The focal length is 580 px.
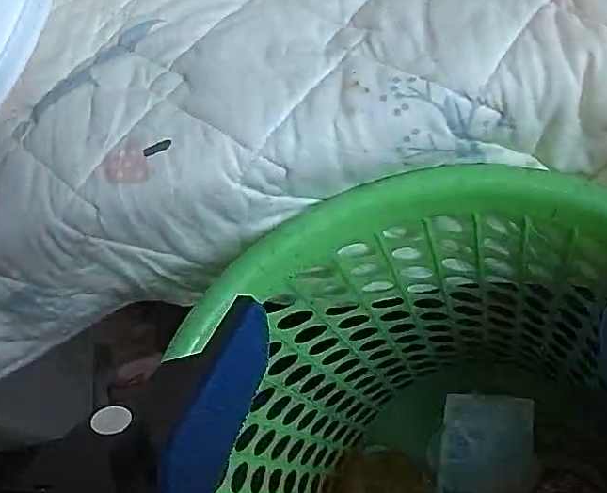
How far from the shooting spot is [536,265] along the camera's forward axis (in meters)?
0.279

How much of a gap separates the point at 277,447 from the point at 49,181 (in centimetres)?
18.6

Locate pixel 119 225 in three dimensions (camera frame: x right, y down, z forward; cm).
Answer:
(-8.7, -0.8, 26.4)

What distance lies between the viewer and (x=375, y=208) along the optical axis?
253 millimetres

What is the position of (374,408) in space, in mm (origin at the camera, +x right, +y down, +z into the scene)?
(48, 120, 415)

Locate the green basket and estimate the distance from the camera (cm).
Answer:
(329, 214), 25.5 cm

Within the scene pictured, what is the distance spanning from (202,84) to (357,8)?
0.264ft

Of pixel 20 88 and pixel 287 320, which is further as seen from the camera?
pixel 20 88

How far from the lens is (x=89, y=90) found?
11.28 inches

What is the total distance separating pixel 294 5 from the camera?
0.874 ft

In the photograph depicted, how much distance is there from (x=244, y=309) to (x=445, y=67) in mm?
151

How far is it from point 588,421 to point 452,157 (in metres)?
0.247

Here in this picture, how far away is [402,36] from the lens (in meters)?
0.236

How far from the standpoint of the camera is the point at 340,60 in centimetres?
24.2

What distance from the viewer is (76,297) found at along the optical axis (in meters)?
0.317

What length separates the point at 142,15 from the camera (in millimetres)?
303

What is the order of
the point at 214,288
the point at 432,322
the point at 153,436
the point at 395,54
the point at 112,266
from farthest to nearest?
1. the point at 432,322
2. the point at 112,266
3. the point at 214,288
4. the point at 395,54
5. the point at 153,436

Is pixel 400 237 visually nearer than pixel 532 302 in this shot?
Yes
